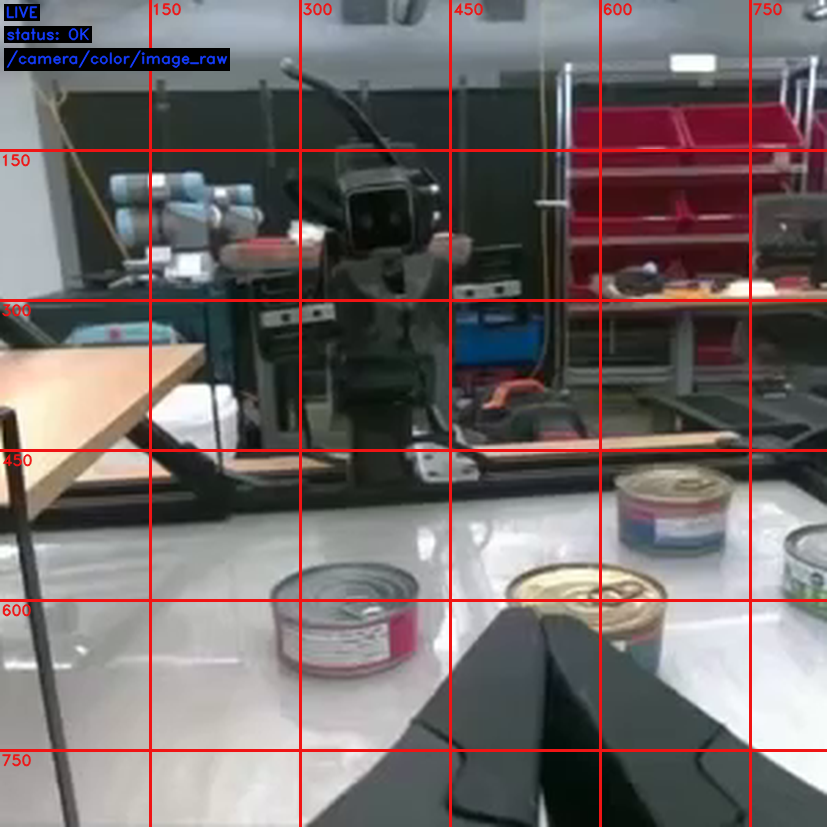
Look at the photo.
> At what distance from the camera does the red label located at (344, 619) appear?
482 millimeters
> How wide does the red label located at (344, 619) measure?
80 millimeters
